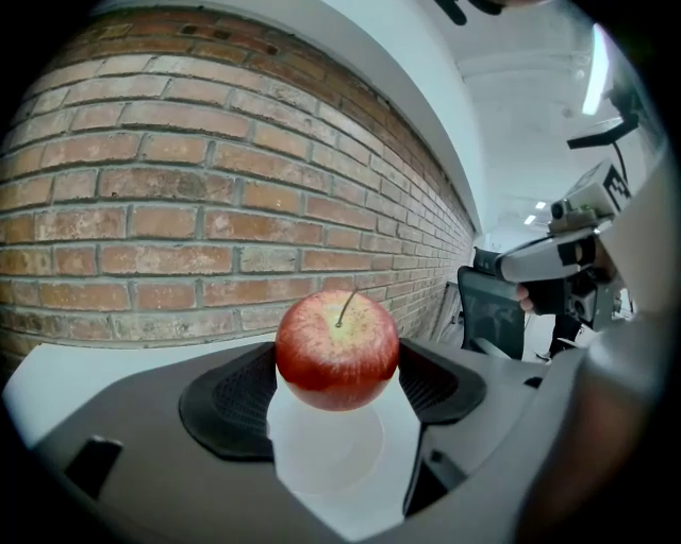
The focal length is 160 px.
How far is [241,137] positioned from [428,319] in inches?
54.44

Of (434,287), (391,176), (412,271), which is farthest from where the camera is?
(434,287)

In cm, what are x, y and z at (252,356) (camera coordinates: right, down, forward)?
(-3.9, 3.9, 6.2)

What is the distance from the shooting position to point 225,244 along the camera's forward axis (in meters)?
0.231

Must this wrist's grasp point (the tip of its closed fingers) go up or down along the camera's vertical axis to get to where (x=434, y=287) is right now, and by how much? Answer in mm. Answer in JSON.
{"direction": "down", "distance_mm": 74}

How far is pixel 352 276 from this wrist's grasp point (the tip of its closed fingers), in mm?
336

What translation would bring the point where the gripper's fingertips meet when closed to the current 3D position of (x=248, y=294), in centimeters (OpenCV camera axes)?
(-17.6, -0.6, 16.2)

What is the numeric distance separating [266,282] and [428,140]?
2.541 ft

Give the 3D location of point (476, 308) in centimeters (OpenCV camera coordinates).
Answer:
(72.0, 20.8, 68.2)

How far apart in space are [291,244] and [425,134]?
65.9cm

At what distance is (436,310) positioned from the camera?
1.240 metres

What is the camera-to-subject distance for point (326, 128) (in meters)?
0.291

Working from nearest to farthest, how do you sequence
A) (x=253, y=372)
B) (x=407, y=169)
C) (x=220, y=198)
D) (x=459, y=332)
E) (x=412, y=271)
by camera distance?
(x=253, y=372), (x=220, y=198), (x=407, y=169), (x=412, y=271), (x=459, y=332)

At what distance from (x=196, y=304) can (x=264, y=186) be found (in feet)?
0.772

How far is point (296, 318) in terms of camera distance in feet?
0.255

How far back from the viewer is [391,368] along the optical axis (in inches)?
2.78

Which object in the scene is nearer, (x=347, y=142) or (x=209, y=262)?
(x=209, y=262)

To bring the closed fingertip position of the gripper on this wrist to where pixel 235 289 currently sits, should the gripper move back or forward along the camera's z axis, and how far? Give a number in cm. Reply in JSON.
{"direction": "forward", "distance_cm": 14.6}

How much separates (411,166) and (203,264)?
0.712 meters

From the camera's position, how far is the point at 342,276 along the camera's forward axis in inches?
16.44

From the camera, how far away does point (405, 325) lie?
0.807 metres

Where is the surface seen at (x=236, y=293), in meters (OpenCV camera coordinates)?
(-0.184, 0.044, 0.258)

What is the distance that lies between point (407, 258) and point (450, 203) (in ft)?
2.426

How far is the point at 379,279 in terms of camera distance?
53.2 cm

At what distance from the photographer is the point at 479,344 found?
0.403 meters

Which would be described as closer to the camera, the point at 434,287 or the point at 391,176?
the point at 391,176
